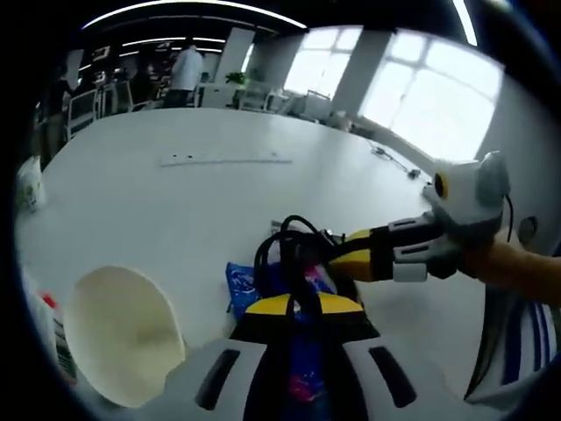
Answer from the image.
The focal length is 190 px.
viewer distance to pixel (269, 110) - 270.5 centimeters
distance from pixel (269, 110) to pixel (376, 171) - 270.6 centimeters
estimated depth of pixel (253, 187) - 29.5 centimeters
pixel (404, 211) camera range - 43.5 centimeters
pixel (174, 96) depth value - 164.7 centimeters
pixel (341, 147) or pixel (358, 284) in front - Pixel (358, 284)
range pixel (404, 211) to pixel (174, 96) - 270.9 centimeters
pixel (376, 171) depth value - 63.3 centimeters
